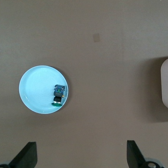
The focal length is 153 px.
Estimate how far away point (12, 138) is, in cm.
61.6
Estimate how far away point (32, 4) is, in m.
0.540
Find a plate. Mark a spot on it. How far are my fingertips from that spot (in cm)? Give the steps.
Where the fingertips would meet: at (82, 143), depth: about 16.4 cm
Plate: at (36, 88), depth: about 58.3 cm
Ahead = object depth - fingertip depth = 58.3 - 16.4 = 41.9 cm
Right of the fingertips: about -20.5 cm
Down from the fingertips: about -5.3 cm
Straight-line distance = sqrt(ahead^2 + right^2 + down^2) = sqrt(41.9^2 + (-20.5)^2 + (-5.3)^2) = 46.9 cm
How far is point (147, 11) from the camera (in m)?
0.544
